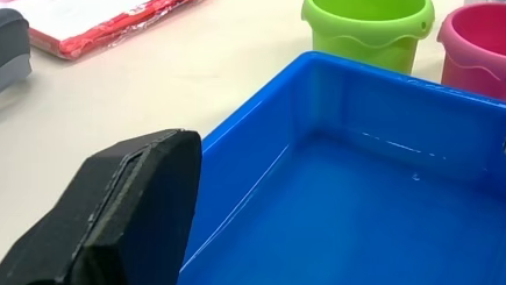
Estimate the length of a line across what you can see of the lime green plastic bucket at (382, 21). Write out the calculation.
Actual size: about 10.4 cm
Opposite edges: (305, 1), (427, 33)
Size in the image = sqrt((427 - 305)^2 + (33 - 1)^2) = 126 px
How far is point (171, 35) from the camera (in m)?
0.557
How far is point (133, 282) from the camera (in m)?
0.063
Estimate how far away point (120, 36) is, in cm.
53.5
